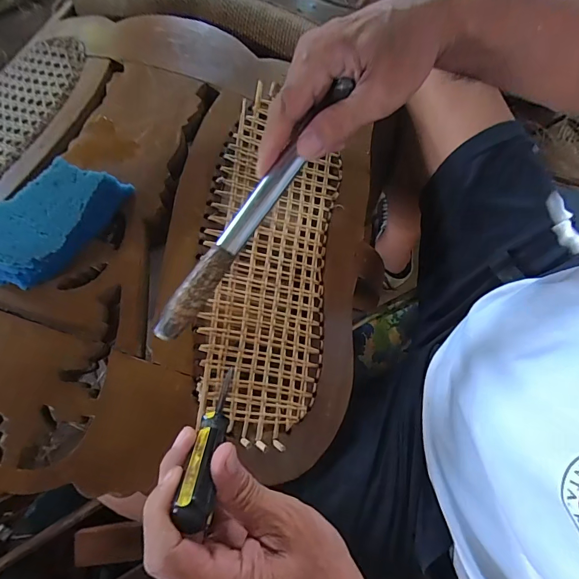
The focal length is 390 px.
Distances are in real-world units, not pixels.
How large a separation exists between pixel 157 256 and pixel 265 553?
0.27 meters

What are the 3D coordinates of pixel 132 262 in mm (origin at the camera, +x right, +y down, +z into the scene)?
(-152, -26, 379)

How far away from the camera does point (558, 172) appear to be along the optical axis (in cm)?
91.1

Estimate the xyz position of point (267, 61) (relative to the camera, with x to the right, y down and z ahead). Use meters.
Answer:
(-0.026, -0.267, 0.459)

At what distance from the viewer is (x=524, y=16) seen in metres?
0.27

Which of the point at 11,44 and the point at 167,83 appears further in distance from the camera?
the point at 11,44

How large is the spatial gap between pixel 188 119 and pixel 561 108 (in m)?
0.35

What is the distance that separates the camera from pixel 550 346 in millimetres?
271

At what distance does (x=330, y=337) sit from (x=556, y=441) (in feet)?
0.76

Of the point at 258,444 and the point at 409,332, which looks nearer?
the point at 258,444

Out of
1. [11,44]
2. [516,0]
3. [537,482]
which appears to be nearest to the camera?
[537,482]

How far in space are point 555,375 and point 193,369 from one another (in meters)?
0.28

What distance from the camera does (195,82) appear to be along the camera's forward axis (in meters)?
0.43

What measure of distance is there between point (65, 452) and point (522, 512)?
32.8 centimetres

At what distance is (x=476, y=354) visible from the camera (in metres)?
0.31

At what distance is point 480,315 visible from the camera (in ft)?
1.16

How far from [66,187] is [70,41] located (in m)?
0.25

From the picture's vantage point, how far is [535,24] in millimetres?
275

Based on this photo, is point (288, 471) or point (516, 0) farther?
point (288, 471)

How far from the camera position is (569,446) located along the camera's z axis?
0.20 m

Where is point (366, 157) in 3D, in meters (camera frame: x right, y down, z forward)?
(0.092, -0.157, 0.468)

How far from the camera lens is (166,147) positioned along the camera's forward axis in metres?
0.41

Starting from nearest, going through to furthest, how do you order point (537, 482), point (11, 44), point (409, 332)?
point (537, 482) < point (409, 332) < point (11, 44)
